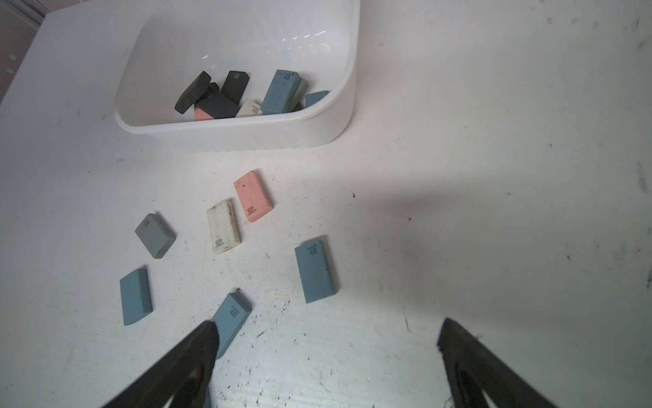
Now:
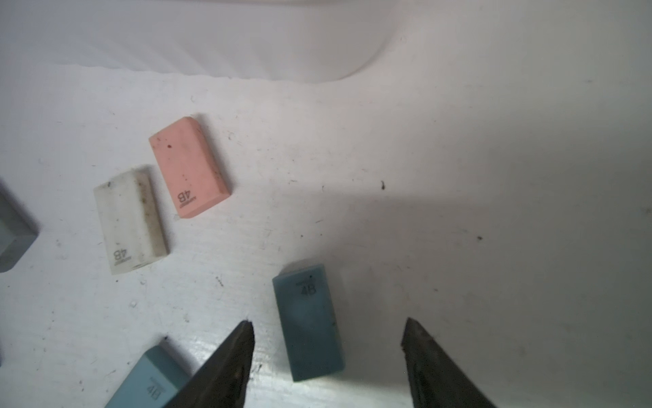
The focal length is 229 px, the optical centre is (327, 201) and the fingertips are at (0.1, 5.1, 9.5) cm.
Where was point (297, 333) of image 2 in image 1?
[307, 276]
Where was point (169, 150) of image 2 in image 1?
[243, 187]
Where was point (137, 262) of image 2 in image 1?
[227, 245]
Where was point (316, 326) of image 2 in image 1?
[318, 271]
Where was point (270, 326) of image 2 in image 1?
[294, 278]
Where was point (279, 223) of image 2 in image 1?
[298, 221]
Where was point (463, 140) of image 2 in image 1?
[397, 167]
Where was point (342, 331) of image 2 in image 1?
[334, 277]
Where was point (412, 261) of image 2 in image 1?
[372, 235]
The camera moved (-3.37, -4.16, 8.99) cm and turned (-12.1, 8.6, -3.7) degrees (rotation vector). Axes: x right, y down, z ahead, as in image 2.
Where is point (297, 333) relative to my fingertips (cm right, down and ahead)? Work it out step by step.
In image 1: (307, 276)
Lens distortion: small
With the camera's turn undone = (307, 276) rotated by (12.1, -8.6, 3.7) degrees = (270, 224)
Disparity in y = 224 − 333 = -109 px
Pixels from centre = 224 − 201 = 23 px
Depth = (focal length × move down − pixels from centre × move ahead) ÷ disparity = (229 × (-4.16) − 23 × 8.99) ÷ (-109) = (-952.64 − 206.77) ÷ (-109) = -1159.41 ÷ (-109) = 10.6 cm
Right of the camera ≈ -1.4 cm
Down from the camera ≈ 5.7 cm
Offset = (right, down, depth) − fingertips = (-1.4, 5.7, 10.6) − (0.1, 5.1, 9.5) = (-1.5, 0.6, 1.1) cm
Between the fingers? maybe
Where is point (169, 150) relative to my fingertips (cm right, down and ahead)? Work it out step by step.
In image 1: (243, 187)
Lens distortion: small
With the camera's turn undone = (243, 187) rotated by (12.1, -8.6, 3.7) degrees = (200, 127)
Disparity in x = 200 − 169 = 31 px
Pixels from centre = 200 − 327 = -127 px
Depth = (focal length × move right − pixels from centre × move ahead) ÷ disparity = (229 × (-3.37) − (-127) × 8.99) ÷ 31 = (-771.73 − (-1141.73)) ÷ 31 = 370 ÷ 31 = 11.9 cm
Right of the camera ≈ -8.2 cm
Down from the camera ≈ -2.5 cm
Offset = (right, down, depth) − fingertips = (-8.2, -2.5, 11.9) − (0.1, 5.1, 9.5) = (-8.3, -7.6, 2.4) cm
Between the fingers? no
